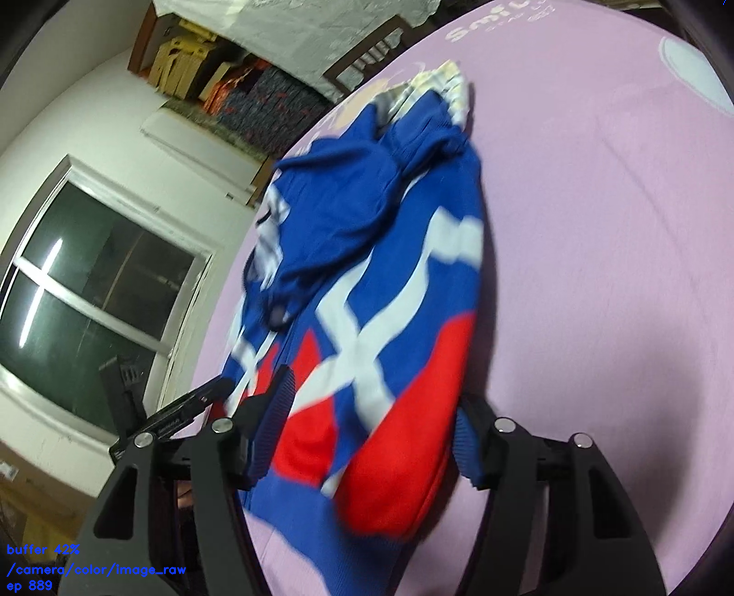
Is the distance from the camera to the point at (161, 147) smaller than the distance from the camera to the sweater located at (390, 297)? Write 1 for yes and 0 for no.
0
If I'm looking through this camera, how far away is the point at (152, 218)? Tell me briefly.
That's 110.6 cm.
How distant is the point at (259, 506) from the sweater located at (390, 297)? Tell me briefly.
Estimated: 17.4 cm.
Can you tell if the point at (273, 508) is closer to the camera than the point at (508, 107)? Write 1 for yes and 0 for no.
1
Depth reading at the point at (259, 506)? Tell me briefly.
About 15.0 cm.
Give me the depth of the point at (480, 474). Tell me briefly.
6.2 cm or so.
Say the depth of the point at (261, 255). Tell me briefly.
Depth: 33.7 cm.
